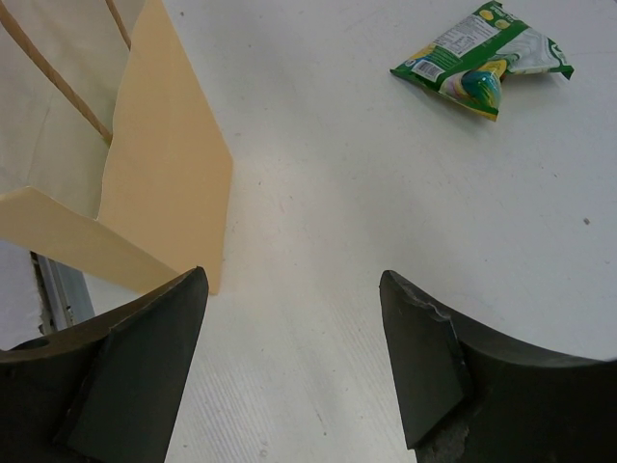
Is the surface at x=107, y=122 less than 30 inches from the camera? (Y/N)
Y.
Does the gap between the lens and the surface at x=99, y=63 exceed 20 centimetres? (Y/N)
Y.
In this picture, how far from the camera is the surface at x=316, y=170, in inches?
15.9 inches.
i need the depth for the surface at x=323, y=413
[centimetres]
33.0 centimetres.
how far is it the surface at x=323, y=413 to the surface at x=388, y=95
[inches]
13.5 inches.
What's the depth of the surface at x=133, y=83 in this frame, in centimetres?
20.2 centimetres.
